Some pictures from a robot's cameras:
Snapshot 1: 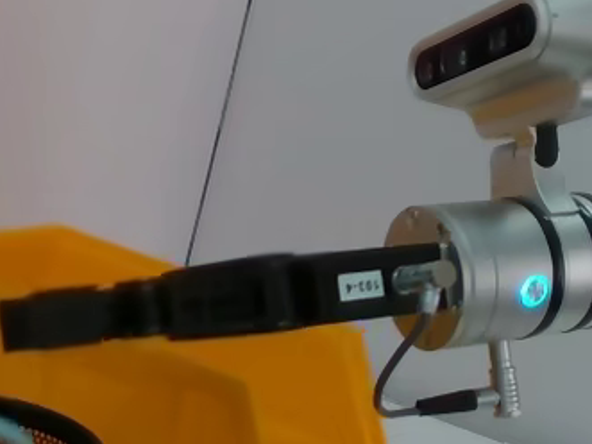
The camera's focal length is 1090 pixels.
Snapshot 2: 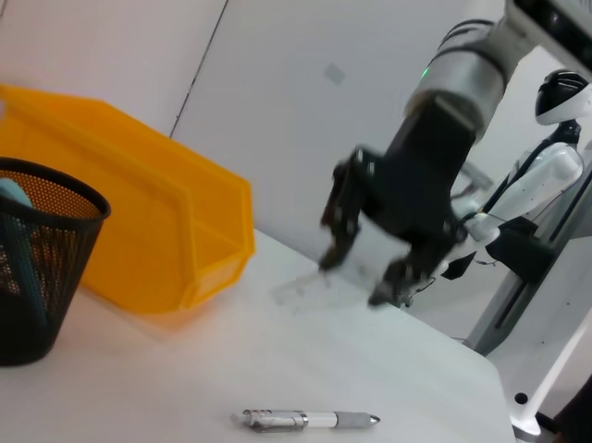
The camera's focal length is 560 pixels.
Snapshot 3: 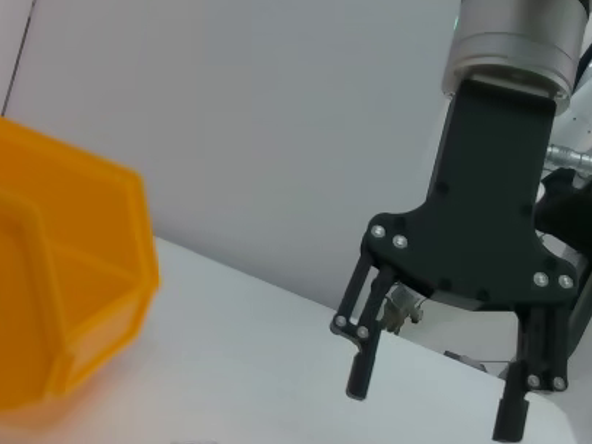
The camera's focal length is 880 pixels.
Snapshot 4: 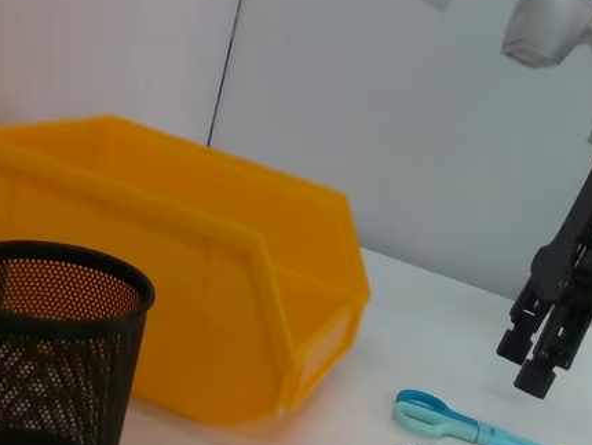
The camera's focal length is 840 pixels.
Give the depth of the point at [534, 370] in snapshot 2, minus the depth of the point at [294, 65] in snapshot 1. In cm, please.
118.7
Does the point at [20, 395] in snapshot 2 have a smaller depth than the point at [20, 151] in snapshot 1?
Yes
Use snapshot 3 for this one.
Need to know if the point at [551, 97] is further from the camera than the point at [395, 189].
No
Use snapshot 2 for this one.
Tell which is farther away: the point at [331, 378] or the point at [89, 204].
point at [331, 378]
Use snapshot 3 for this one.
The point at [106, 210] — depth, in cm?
53.3
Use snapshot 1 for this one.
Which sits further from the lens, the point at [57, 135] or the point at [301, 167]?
point at [301, 167]
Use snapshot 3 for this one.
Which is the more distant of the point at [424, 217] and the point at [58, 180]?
point at [58, 180]
